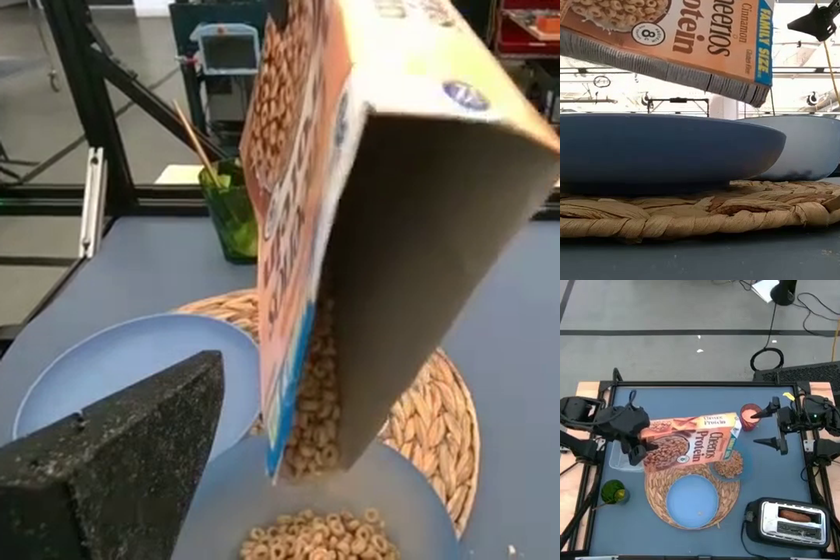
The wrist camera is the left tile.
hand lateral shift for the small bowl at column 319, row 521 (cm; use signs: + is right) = -3.3
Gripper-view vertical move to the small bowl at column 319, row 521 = down
